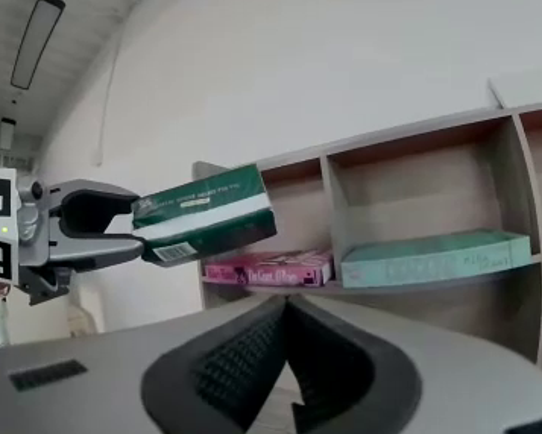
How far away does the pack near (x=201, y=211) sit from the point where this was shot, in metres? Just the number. 0.241
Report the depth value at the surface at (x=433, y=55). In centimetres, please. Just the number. 35.7
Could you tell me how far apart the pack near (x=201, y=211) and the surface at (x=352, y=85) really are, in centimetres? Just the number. 45.1
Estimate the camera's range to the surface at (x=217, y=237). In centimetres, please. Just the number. 24.6
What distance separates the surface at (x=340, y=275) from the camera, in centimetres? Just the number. 34.3
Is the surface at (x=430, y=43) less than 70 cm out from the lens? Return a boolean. True
